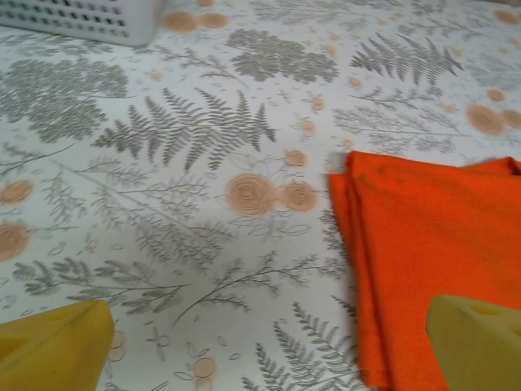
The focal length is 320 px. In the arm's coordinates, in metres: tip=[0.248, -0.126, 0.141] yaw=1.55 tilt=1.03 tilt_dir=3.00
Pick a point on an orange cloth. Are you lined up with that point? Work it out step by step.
Orange cloth: at (429, 230)
Where the gripper would land, going straight down: (232, 357)
Gap right in the image ~ 0.150 m
Gap up in the image ~ 0.089 m
Image right, in the arm's axes = (cos(yaw), sin(yaw)) = (cos(1.55), sin(1.55)) = (0.021, 1.000)
Image up, in the arm's axes = (-sin(yaw), cos(yaw)) = (-1.000, 0.021)
Move = gap right * image right + gap up * image up = 0.150 * (0.021, 1.000) + 0.089 * (-1.000, 0.021) = (-0.086, 0.152) m
Target = tip + move = (0.248, -0.126) + (-0.086, 0.152) = (0.162, 0.026) m
Distance to move = sqrt((-0.086)**2 + 0.152**2) = 0.175 m
Lined up (within 0.02 m)? 0.175 >= 0.02, so no
